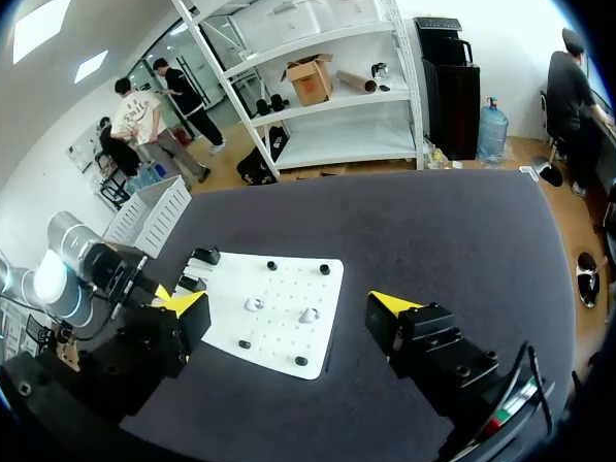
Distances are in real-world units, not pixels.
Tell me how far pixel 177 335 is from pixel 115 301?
0.323m

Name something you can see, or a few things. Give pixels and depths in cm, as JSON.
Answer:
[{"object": "board", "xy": [288, 335], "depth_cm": 24.8}]

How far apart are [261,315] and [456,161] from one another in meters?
1.600

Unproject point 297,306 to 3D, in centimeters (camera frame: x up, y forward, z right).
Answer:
(-9.8, 27.0, -1.2)

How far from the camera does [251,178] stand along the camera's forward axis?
1.759 m

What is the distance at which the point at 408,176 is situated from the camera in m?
0.349

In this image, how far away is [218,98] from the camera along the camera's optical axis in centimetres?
346.0

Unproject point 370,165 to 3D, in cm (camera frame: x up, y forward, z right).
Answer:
(47.2, 149.9, 46.3)

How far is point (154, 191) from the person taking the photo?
1.955ft

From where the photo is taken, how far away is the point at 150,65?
2.346 meters

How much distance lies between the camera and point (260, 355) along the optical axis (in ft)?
0.790

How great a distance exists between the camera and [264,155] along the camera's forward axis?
158.8cm

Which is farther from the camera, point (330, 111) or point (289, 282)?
point (330, 111)

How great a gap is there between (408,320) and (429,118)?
1766mm

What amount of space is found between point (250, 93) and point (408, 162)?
2.855 meters

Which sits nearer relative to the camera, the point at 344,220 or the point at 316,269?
the point at 316,269

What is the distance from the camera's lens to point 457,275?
0.732ft

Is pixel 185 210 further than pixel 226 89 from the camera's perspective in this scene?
No
